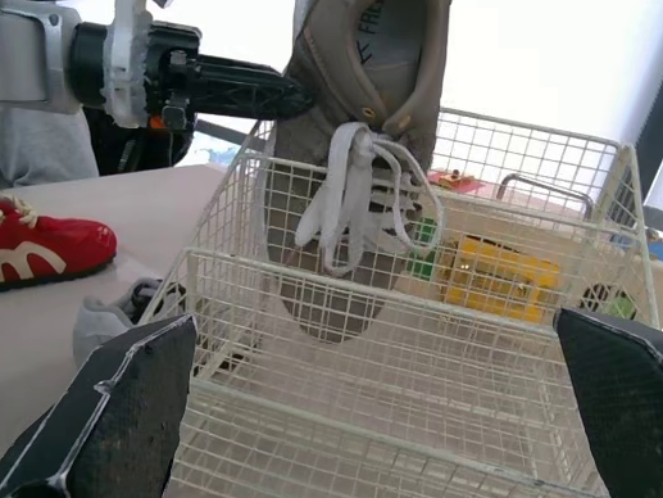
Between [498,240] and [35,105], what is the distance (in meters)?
0.371

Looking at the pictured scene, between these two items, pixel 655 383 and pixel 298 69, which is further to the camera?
pixel 298 69

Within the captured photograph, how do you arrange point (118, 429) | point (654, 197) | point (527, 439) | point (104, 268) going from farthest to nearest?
point (654, 197) > point (104, 268) > point (527, 439) > point (118, 429)

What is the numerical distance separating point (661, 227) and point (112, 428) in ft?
2.865

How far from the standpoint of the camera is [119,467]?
0.215 ft

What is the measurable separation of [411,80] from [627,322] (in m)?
0.225

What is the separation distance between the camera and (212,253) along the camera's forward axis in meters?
0.275

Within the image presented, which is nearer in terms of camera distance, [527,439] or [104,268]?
[527,439]

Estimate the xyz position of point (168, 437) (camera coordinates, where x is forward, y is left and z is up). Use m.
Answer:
(0.084, 0.028, -0.032)

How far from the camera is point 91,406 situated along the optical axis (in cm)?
6.4

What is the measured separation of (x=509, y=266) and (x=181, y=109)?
0.308 meters

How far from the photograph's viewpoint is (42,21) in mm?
281

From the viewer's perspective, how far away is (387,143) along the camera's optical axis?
10.91 inches

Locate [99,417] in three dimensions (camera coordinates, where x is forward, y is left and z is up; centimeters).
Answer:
(6.2, 2.9, -2.1)

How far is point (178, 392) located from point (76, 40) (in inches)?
10.75

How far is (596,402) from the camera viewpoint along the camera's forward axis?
3.37 inches

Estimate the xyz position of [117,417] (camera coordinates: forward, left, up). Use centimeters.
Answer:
(6.6, 2.9, -2.3)

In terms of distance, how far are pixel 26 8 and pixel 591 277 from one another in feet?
1.450

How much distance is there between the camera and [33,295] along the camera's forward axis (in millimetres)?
460

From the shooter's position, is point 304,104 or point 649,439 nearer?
point 649,439

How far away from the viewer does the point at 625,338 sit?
0.254 feet

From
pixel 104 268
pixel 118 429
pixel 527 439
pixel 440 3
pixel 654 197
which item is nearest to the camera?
pixel 118 429

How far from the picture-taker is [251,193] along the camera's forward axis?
0.323 m
